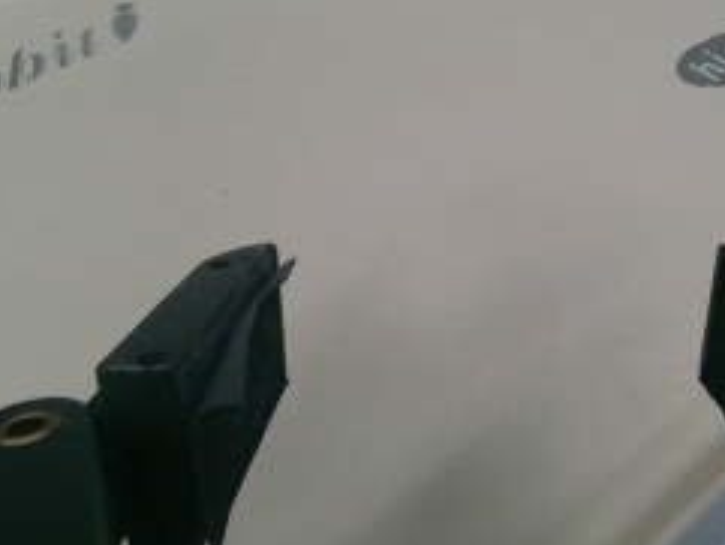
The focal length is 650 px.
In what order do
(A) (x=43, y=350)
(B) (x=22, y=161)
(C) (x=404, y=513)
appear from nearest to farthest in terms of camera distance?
1. (C) (x=404, y=513)
2. (A) (x=43, y=350)
3. (B) (x=22, y=161)

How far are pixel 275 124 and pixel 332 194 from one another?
0.105ft

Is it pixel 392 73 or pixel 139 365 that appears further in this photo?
pixel 392 73

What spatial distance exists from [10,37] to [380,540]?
199mm

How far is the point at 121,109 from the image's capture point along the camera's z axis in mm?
201

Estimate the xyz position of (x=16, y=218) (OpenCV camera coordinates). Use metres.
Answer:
(-0.091, -0.015, 0.183)

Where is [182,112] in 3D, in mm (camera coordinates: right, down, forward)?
(-53, -48, 198)

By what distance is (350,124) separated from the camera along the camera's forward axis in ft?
0.624

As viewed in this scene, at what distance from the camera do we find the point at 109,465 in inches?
2.65

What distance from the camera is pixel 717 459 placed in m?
0.131

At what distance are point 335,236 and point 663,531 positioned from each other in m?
0.101

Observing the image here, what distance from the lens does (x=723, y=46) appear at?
195 millimetres

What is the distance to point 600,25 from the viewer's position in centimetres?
20.4

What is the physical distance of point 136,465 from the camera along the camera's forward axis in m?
0.072

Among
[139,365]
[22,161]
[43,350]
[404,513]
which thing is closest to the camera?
[139,365]

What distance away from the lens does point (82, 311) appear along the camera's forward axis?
0.165m

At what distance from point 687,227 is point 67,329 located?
15.6 centimetres

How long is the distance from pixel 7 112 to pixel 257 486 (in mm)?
141

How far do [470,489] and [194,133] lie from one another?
0.126 metres

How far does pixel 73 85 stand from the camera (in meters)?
0.209

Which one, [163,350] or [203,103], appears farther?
[203,103]

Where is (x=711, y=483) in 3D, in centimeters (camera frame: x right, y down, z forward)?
(7.2, 4.4, 12.9)
